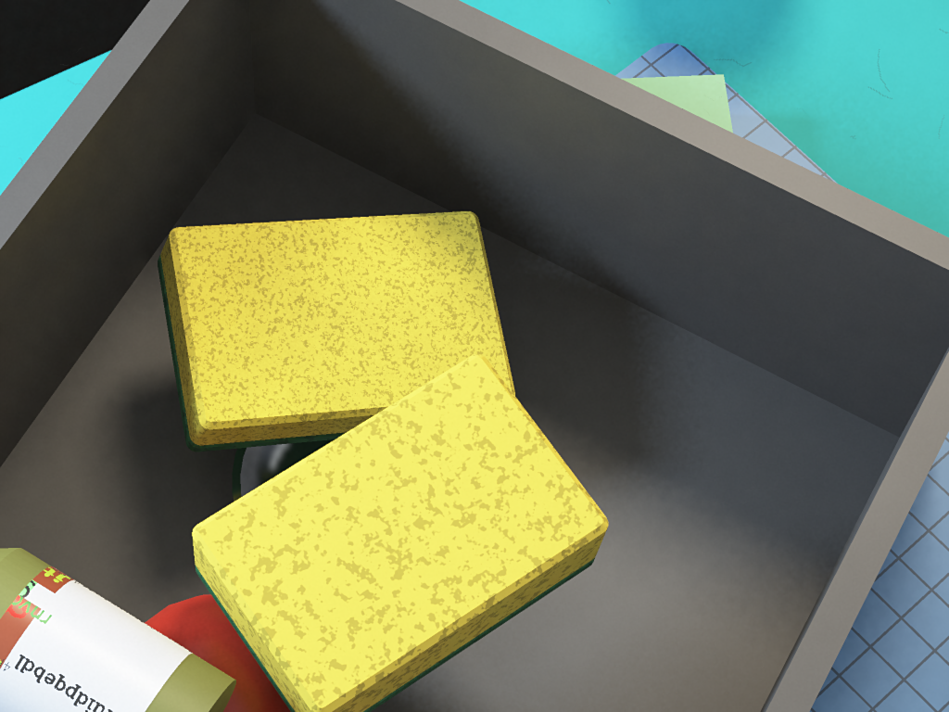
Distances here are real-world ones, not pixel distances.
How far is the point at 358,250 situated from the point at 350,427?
63 mm

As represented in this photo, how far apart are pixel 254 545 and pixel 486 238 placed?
22.2cm

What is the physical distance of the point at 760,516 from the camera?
31.80 inches

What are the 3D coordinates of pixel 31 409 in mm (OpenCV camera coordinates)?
(-159, 19, 800)

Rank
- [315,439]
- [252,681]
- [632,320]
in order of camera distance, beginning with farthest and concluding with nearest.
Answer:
1. [632,320]
2. [315,439]
3. [252,681]

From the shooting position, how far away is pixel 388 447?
685 mm

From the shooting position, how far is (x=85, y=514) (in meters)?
0.793

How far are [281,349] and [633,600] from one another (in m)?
0.154

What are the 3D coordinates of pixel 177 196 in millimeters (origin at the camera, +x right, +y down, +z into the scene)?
(-111, -60, 836)

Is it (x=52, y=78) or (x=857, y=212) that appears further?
(x=52, y=78)

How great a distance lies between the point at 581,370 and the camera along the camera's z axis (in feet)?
2.725

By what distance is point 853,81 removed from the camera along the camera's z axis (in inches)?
35.45

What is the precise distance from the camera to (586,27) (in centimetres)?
90.5

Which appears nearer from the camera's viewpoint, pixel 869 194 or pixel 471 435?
pixel 471 435

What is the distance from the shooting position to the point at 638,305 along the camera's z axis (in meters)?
0.844

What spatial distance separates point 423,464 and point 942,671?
0.223m

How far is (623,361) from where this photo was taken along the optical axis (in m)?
0.833

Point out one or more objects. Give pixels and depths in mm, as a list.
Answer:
- sponge [398, 543]: 673 mm
